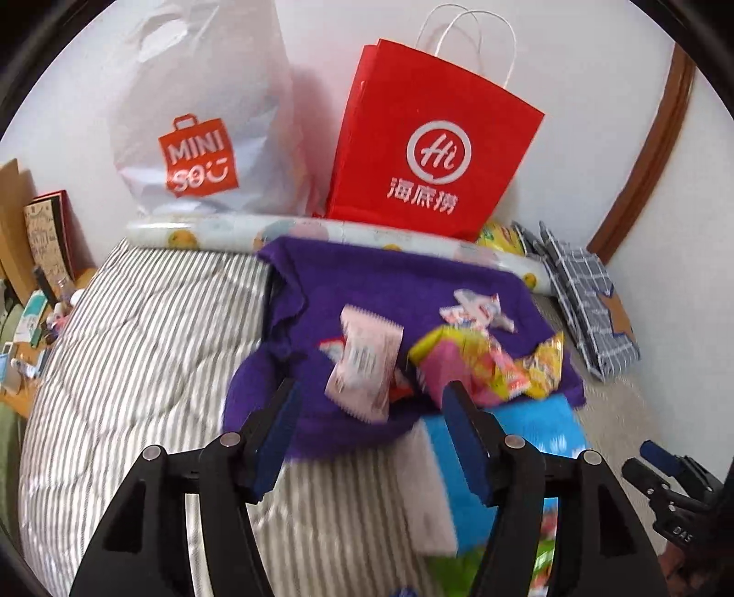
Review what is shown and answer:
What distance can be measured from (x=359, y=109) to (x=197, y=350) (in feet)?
0.96

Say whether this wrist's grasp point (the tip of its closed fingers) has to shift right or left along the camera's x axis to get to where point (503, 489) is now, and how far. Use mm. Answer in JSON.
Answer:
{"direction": "right", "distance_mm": 36}

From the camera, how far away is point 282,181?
28.8 cm

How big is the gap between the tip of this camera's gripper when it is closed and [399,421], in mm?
60

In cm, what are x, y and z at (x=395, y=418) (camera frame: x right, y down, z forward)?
(1.8, 8.0, 20.4)

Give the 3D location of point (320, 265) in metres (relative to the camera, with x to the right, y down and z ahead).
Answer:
(-0.056, -0.051, 0.303)

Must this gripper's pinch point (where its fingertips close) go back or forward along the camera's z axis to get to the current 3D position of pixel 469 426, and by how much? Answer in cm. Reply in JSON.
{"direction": "back", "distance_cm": 4.8}

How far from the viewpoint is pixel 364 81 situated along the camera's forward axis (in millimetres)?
231

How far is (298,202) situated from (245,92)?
16.3 cm

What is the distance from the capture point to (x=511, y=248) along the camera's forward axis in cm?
45.7

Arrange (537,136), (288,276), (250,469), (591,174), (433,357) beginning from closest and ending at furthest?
1. (250,469)
2. (433,357)
3. (288,276)
4. (537,136)
5. (591,174)

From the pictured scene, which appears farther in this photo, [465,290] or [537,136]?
[537,136]

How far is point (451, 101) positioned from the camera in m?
0.25

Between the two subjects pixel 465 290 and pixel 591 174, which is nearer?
pixel 465 290

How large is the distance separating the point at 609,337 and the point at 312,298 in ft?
1.63

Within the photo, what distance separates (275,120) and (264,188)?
80 mm

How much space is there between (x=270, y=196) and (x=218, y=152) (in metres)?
0.08

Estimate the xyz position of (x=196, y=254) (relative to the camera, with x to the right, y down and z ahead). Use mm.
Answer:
(-207, -68, 281)

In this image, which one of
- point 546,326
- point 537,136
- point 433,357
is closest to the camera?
point 433,357

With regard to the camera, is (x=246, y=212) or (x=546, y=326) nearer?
(x=246, y=212)

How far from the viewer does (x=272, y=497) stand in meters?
0.15

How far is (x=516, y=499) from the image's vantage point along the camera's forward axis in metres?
0.05

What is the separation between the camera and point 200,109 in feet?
0.60

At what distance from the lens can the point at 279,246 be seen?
0.27 m

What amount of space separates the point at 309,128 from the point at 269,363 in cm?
34.4

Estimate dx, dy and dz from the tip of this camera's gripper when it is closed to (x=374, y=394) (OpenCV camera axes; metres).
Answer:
(0.002, 0.021, 0.056)

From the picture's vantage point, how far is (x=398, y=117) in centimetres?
26.6
